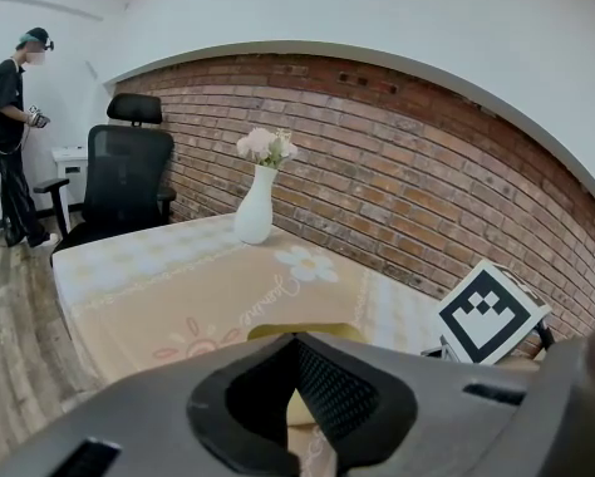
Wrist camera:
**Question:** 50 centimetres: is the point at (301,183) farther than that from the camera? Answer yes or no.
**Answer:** Yes.

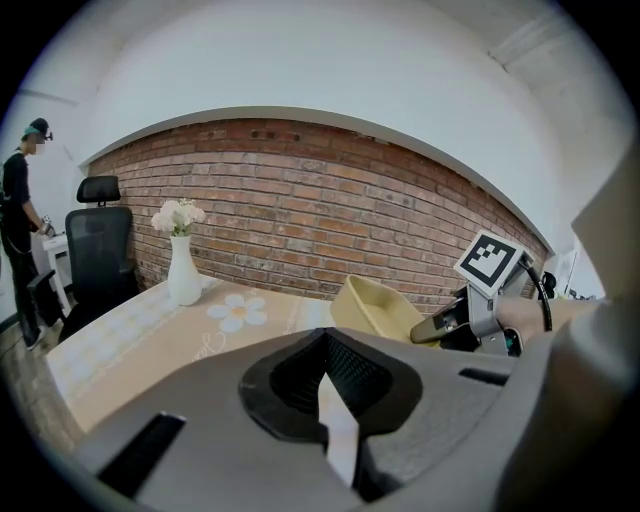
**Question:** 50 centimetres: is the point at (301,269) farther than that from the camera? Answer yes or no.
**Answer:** Yes.

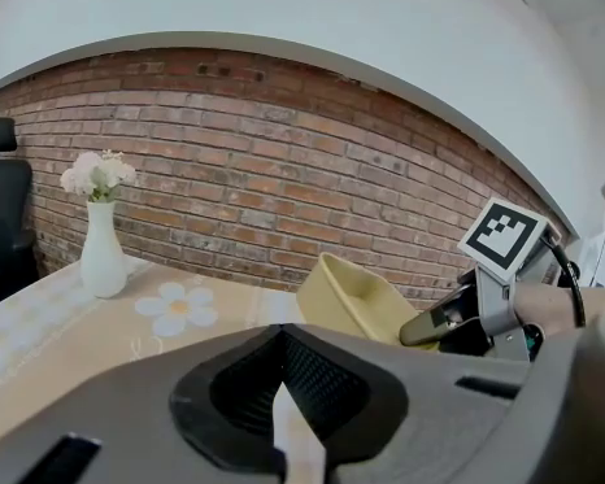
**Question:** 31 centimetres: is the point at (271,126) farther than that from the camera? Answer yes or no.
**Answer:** Yes.

